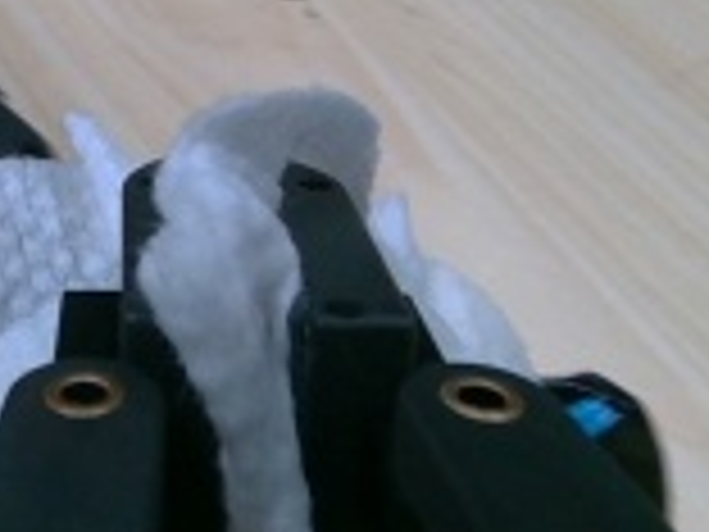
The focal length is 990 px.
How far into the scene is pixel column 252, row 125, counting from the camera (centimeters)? roughly 9.7 centimeters
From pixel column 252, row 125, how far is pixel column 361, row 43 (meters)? roughly 0.153 meters
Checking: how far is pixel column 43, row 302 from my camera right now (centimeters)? roughly 9.5 centimeters
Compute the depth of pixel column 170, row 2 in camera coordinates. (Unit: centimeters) roughly 24.5 centimeters
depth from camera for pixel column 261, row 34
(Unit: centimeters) roughly 24.2 centimeters
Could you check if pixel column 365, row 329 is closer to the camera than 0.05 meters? no
